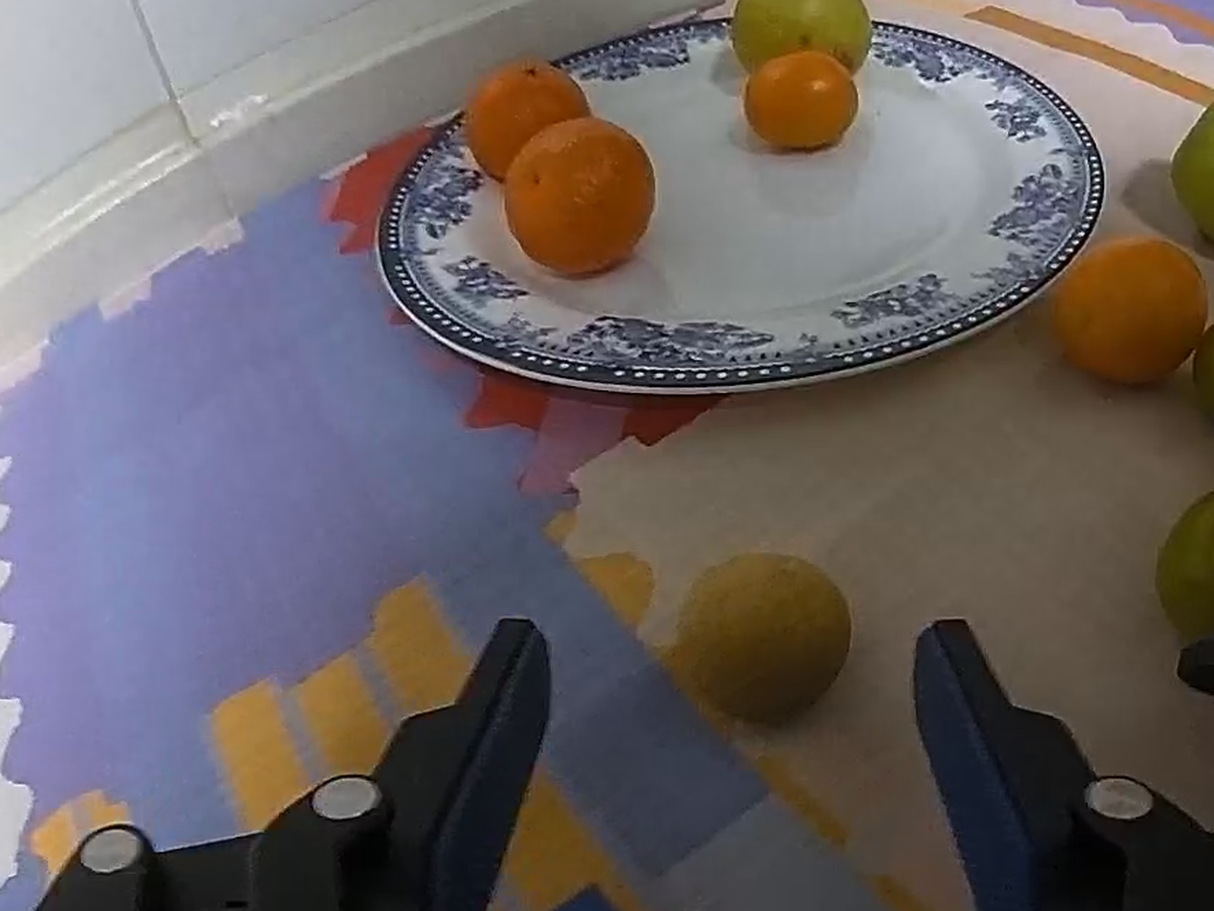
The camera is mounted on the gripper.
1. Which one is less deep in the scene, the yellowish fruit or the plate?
yellowish fruit
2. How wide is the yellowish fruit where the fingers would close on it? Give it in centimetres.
2.7
